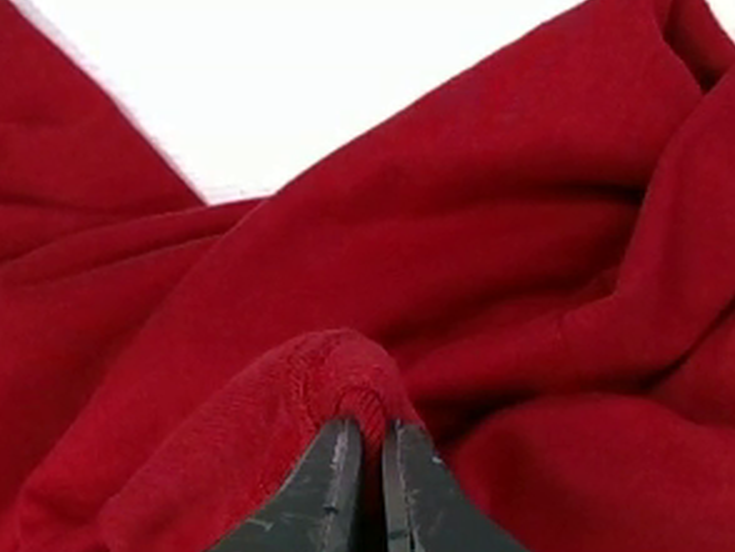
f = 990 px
<question>How far is point 393,338 from me, looking through this camera?
(A) 24.4 centimetres
(B) 14.7 centimetres</question>
<answer>(A)</answer>
<question>what's the real distance point 76,68 to point 641,370
(A) 19.6 centimetres
(B) 9.5 centimetres</question>
<answer>(A)</answer>
<question>Depth reading at point 641,370?
(A) 11.1 centimetres
(B) 22.5 centimetres</question>
<answer>(B)</answer>
